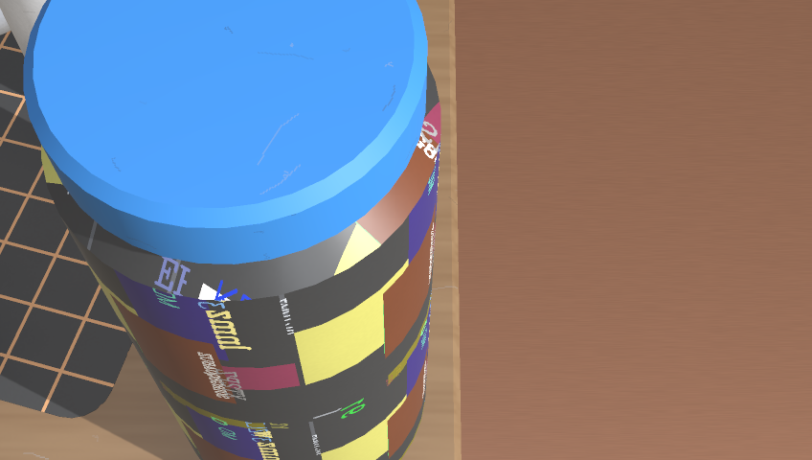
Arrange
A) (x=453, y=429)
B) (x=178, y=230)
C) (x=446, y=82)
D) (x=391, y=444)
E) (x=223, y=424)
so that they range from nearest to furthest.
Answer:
(x=178, y=230) → (x=223, y=424) → (x=391, y=444) → (x=453, y=429) → (x=446, y=82)

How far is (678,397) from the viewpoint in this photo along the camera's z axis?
108.7 centimetres

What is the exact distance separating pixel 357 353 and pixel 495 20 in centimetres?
115.4

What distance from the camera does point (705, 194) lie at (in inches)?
47.16

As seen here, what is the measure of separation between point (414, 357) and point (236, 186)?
9.1 centimetres

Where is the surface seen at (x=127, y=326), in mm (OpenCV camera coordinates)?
(-50, 17, 195)

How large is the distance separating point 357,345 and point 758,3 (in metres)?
1.249

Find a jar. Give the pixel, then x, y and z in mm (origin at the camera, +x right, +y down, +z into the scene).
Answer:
(253, 208), at (-21, -3, 147)

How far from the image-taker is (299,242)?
0.156 metres

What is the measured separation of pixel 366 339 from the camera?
0.193 metres

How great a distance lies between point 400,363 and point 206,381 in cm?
4.2

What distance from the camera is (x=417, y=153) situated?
171 mm

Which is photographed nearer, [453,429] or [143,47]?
[143,47]

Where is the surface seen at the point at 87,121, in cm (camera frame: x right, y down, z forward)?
(-4.5, -1.5, 15.3)

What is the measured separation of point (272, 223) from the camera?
0.149 m

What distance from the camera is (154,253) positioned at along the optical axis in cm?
15.8

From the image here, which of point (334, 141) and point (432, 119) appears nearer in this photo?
point (334, 141)

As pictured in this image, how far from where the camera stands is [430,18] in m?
0.356
